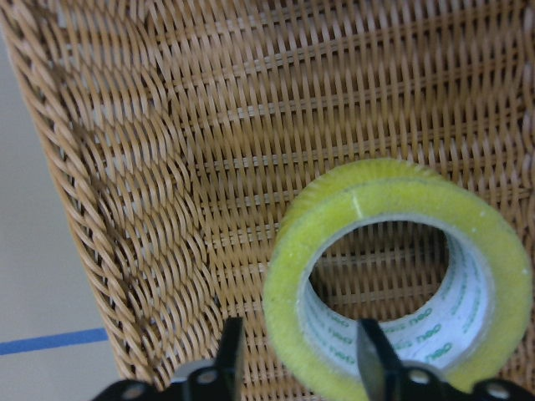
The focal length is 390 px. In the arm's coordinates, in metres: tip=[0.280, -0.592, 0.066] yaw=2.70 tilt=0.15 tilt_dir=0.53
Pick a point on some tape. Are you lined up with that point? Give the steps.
Tape: at (466, 330)
Where the gripper would land: (300, 316)
Gap right in the picture ≈ 0.078 m
Gap up in the picture ≈ -0.010 m
Picture right, in the arm's axes = (cos(yaw), sin(yaw)) = (cos(2.70), sin(2.70)) = (-0.904, 0.427)
Picture up, in the arm's axes = (-sin(yaw), cos(yaw)) = (-0.427, -0.904)
Move = gap right · picture right + gap up · picture up = 0.078 · (-0.904, 0.427) + (-0.010) · (-0.427, -0.904) = (-0.066, 0.042) m
Goal = tip + move = (0.280, -0.592) + (-0.066, 0.042) = (0.214, -0.550) m
Length of the move = √((-0.066)² + 0.042²) = 0.078 m
Lined up (within 0.02 m)? 0.078 ≥ 0.02, so no
